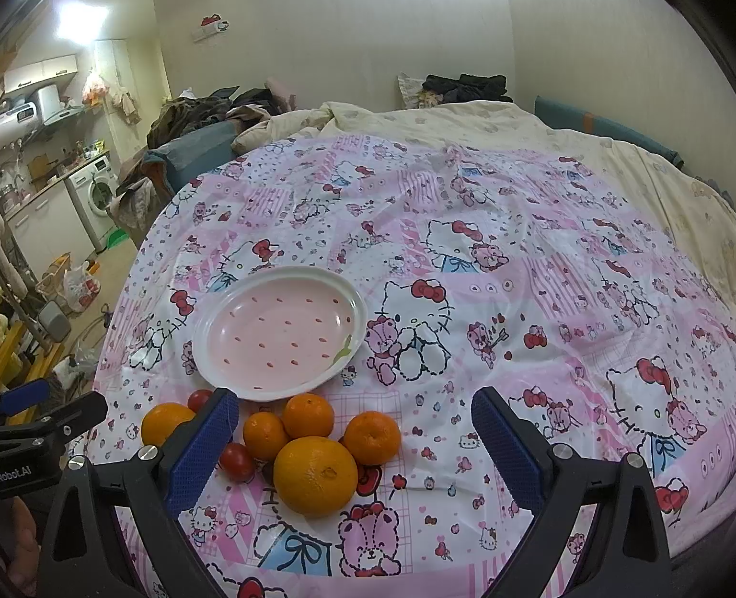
Please report the distance between the lens and the surface at column 396, row 174. Measure in inches. Answer in a sentence.
From the lens, the surface at column 396, row 174 is about 22.4in away.

How far would I have to move to get from the surface at column 244, row 237 to the surface at column 191, row 226 in a straight line? Measure in inches. Answer in a sentence.
In the real scene, the surface at column 244, row 237 and the surface at column 191, row 226 are separated by 5.3in, point to point.

Do you think the surface at column 201, row 540 or the surface at column 191, row 226 is closer to the camera? Answer in a sentence.
Of the surface at column 201, row 540 and the surface at column 191, row 226, the one in front from the camera's view is the surface at column 201, row 540.

Need to know how much deeper the surface at column 244, row 237 is than the surface at column 269, row 344. Measure in inches. Answer in a sentence.
The additional distance from the camera to the surface at column 244, row 237, beyond the surface at column 269, row 344, is 6.5in.

